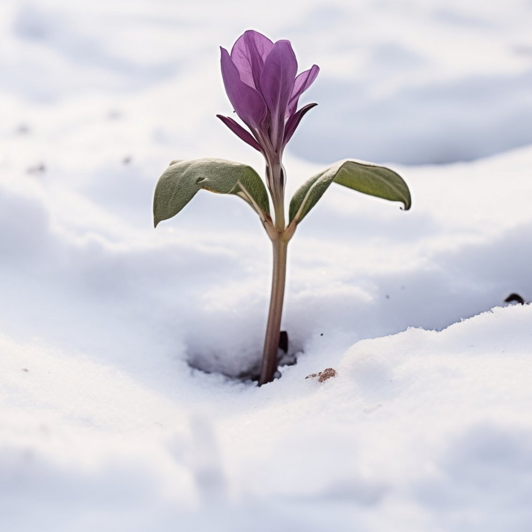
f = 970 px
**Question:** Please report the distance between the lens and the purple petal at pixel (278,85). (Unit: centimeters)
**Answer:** approx. 30.5 cm

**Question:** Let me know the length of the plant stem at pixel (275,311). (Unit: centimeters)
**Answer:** approx. 5.2 cm

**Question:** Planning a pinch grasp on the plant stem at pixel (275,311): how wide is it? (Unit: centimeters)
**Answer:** approx. 0.4 cm

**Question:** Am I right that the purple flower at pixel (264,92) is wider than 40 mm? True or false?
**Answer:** false

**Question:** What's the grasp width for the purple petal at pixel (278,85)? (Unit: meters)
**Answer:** approx. 0.010 m

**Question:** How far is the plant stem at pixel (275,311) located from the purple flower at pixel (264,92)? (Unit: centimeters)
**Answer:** approx. 7.8 cm

